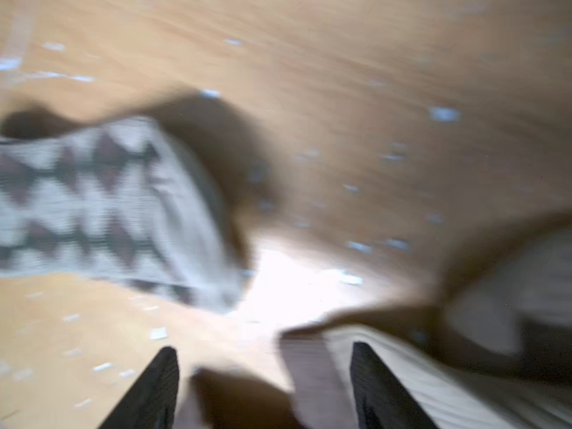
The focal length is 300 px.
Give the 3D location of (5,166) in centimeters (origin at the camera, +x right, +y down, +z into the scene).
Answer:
(-15.5, -2.5, 14.6)

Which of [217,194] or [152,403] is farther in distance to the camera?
[217,194]

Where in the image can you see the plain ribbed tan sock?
[425,397]

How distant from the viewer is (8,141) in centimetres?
14.9

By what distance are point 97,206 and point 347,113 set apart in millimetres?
129

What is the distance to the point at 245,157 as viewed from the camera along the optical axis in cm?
13.9

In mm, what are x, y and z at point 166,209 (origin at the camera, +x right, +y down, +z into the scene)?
(-56, -2, 131)

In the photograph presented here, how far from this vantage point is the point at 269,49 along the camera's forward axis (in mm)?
127

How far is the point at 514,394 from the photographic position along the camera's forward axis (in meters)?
0.116

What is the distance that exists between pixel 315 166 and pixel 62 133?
0.142 m

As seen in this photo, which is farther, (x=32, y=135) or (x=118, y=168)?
(x=32, y=135)

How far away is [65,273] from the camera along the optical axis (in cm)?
17.1

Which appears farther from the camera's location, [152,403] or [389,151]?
[389,151]

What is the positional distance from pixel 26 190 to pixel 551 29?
9.60 inches

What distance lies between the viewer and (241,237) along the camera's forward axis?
14.7cm

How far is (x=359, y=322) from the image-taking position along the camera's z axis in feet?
0.481

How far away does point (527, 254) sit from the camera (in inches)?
5.03

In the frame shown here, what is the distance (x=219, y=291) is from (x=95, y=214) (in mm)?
75
